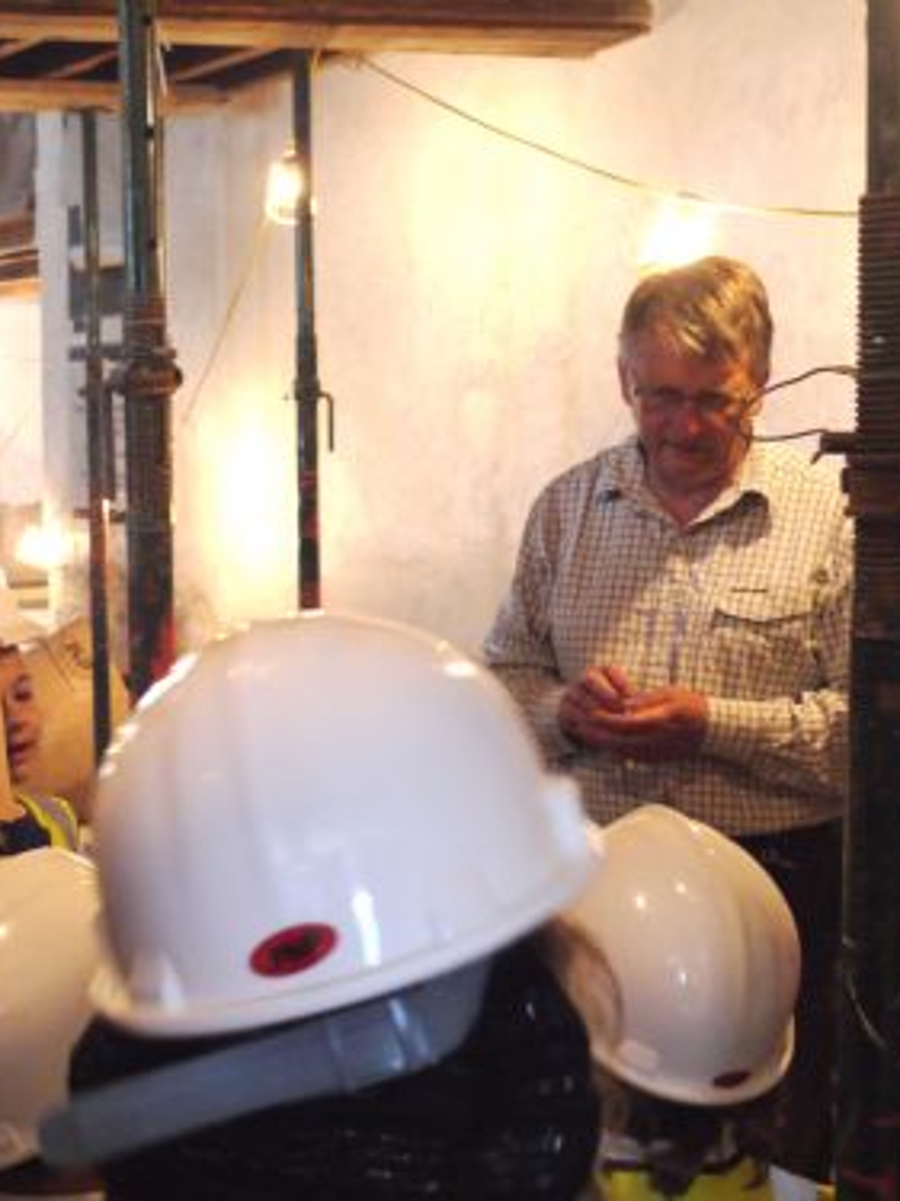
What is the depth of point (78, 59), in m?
6.736
